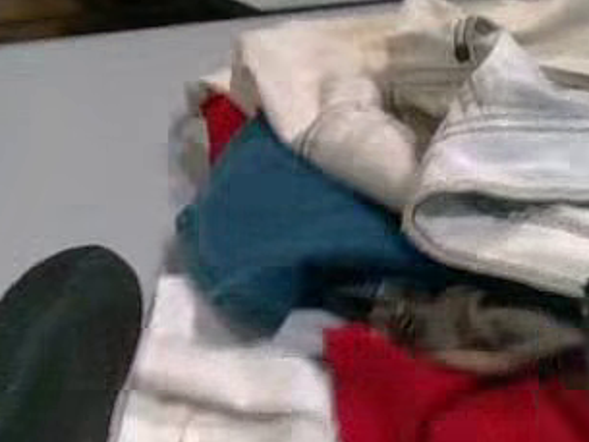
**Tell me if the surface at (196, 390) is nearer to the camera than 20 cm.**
No

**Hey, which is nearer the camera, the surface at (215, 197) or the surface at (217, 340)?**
The surface at (217, 340)

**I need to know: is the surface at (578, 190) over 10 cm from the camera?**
Yes

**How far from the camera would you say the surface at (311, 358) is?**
Roughly 27.8 cm

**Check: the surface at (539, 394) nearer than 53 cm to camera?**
Yes

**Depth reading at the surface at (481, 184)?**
Roughly 27.1 cm

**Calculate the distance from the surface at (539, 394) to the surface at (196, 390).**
Roughly 11.4 cm

